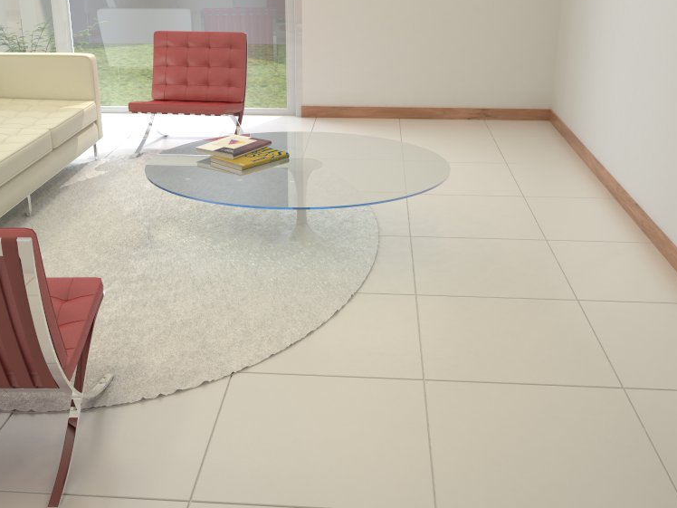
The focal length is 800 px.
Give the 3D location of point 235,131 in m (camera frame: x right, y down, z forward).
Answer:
(-0.74, -0.88, 5.70)

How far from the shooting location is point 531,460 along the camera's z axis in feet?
8.30

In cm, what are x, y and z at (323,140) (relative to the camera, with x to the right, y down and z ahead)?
(-8, -63, 446)

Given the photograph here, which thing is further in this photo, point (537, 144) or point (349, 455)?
point (537, 144)

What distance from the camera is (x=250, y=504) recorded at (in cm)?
233

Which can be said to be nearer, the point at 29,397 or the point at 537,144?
the point at 29,397

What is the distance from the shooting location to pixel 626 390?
2897 mm

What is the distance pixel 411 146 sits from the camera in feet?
14.3

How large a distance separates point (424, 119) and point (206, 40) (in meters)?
1.97

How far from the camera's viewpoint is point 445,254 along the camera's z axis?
4008 millimetres

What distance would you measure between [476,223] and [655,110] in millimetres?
1078

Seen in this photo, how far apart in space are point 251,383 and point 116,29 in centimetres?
464

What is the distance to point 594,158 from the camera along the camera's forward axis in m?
5.27

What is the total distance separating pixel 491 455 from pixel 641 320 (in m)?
1.20

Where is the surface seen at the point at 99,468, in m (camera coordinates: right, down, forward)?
(-0.73, 0.65, 2.45)

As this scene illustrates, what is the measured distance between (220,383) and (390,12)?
4302 millimetres

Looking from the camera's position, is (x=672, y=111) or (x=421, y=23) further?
(x=421, y=23)

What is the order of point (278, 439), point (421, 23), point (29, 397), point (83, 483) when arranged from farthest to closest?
point (421, 23) > point (29, 397) > point (278, 439) > point (83, 483)

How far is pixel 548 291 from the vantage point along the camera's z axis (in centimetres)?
364

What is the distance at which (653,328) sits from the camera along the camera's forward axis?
3326 mm

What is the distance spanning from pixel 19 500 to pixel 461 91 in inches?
201

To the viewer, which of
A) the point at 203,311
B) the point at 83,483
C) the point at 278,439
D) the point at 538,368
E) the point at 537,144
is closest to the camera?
the point at 83,483

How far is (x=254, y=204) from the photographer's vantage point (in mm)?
3472
